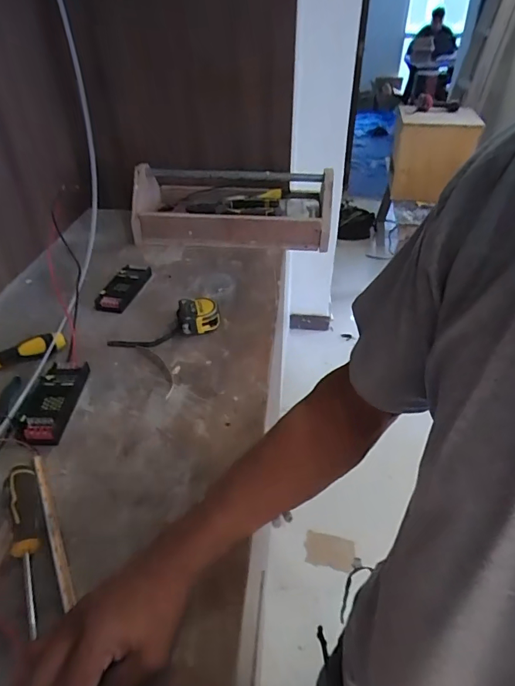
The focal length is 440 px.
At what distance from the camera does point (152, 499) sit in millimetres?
517

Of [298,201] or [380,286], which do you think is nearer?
[380,286]

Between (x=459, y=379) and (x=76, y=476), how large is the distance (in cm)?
45.2

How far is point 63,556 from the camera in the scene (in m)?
0.452

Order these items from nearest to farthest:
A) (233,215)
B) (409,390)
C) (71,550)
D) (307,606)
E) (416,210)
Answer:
(409,390) < (71,550) < (233,215) < (307,606) < (416,210)

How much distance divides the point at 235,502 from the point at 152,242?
28.47 inches

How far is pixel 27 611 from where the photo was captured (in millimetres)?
407

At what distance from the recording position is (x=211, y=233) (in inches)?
37.89

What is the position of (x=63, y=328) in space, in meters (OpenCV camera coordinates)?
(-0.311, -0.023, 0.710)

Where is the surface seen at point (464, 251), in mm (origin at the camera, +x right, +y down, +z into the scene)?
(122, -54, 262)

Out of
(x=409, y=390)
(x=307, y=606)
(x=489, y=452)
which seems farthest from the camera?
(x=307, y=606)

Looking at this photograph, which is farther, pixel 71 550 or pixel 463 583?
pixel 71 550

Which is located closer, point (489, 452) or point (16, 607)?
point (489, 452)

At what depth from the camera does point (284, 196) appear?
1090 millimetres

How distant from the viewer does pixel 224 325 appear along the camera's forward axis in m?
0.767

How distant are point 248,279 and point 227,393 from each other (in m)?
0.313

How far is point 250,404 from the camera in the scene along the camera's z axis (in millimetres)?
623

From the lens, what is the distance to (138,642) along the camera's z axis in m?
0.342

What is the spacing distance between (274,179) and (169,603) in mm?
866

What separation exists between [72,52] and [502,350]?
1.041 meters

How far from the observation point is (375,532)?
1357 millimetres

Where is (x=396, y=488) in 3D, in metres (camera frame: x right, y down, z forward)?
(0.438, 0.459, 1.394)

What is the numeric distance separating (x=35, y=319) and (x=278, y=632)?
104.0 cm
